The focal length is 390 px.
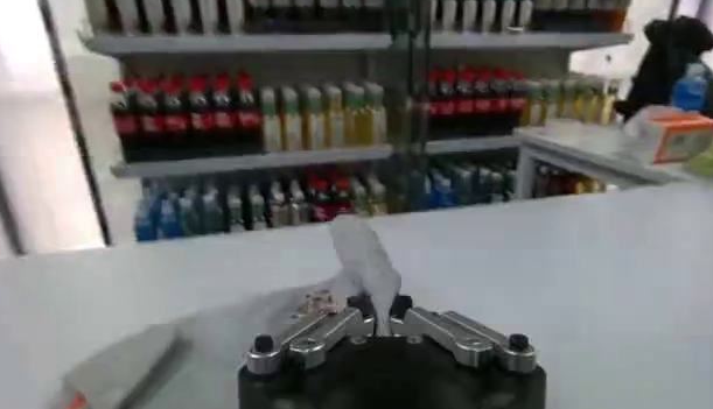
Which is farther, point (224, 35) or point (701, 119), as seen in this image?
point (224, 35)

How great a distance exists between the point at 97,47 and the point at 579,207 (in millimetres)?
1255

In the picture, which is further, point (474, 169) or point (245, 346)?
point (474, 169)

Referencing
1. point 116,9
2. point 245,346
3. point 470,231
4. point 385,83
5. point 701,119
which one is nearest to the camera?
point 245,346

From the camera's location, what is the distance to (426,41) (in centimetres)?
113.9

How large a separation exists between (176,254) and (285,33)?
3.032 ft

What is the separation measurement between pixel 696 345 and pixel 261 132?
3.816 feet

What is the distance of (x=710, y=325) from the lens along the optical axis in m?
0.353

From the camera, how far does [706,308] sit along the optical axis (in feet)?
1.237

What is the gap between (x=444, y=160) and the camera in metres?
1.618

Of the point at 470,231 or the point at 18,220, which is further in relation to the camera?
the point at 18,220

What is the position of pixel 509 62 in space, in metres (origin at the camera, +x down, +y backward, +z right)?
(-0.639, -1.727, 0.686)

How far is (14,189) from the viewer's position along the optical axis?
166.5 centimetres

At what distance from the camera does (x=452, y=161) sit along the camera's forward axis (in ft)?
5.276

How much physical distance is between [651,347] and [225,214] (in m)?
1.221

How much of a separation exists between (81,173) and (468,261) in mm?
1857

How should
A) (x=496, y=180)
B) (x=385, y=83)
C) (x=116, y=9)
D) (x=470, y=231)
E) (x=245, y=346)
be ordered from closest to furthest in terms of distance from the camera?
(x=245, y=346) → (x=470, y=231) → (x=116, y=9) → (x=385, y=83) → (x=496, y=180)

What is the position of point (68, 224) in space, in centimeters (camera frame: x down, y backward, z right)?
(9.2, -176.5, -133.5)

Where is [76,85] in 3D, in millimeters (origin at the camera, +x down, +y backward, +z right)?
(-344, -1104, -809)

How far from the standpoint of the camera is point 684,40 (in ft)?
4.259

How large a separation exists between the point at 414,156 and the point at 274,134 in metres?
0.463

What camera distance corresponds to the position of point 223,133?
48.16 inches

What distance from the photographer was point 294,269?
0.453 meters
